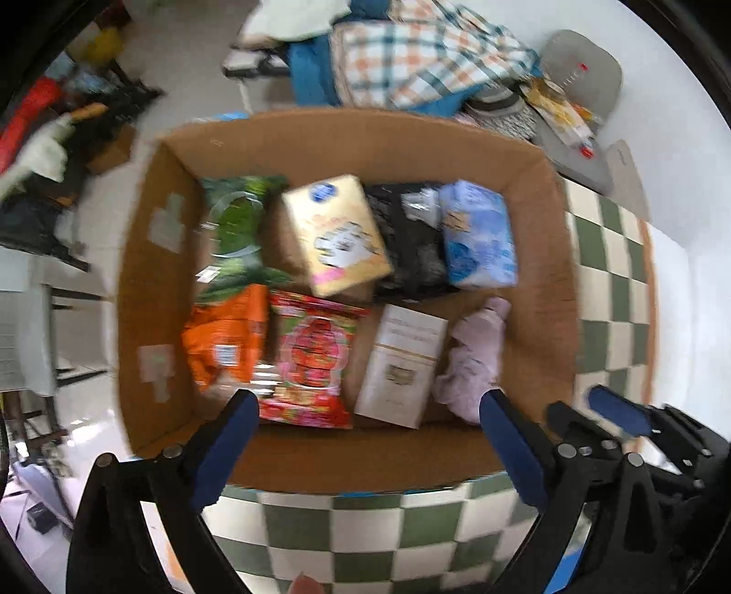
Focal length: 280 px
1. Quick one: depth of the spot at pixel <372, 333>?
Around 25.8 cm
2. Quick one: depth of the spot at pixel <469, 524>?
Around 26.7 cm
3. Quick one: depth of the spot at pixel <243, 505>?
Around 24.0 cm
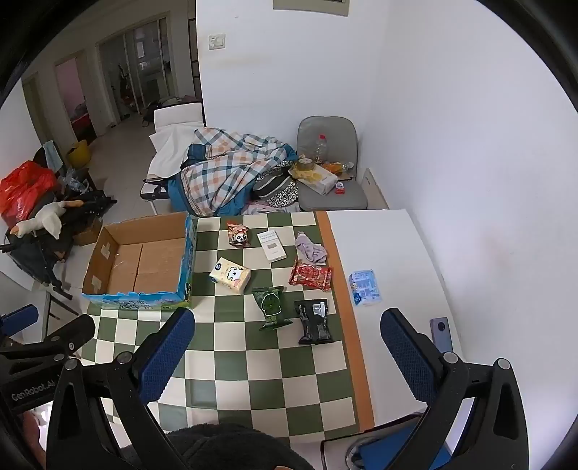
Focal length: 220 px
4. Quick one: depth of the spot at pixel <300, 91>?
Around 105.9 cm
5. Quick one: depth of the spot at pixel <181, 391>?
Around 41.1 cm
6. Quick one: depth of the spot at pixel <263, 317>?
Around 54.4 cm
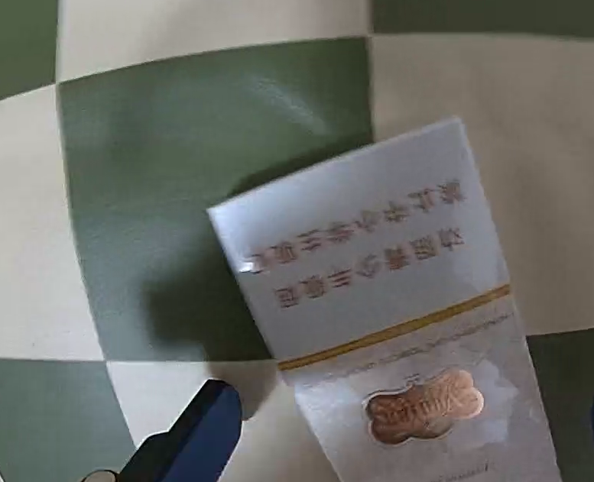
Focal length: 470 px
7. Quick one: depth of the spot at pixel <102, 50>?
Around 9.7 cm
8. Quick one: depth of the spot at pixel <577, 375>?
Around 10.3 cm
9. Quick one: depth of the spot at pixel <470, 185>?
Around 9.4 cm
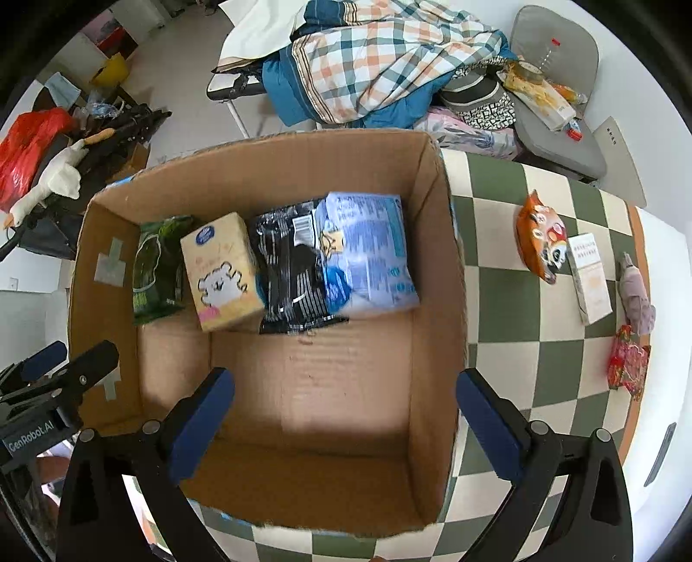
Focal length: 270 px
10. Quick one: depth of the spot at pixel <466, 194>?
Around 24.7 cm
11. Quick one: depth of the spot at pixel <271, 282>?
Around 22.3 cm
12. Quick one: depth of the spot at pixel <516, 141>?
Around 61.4 cm
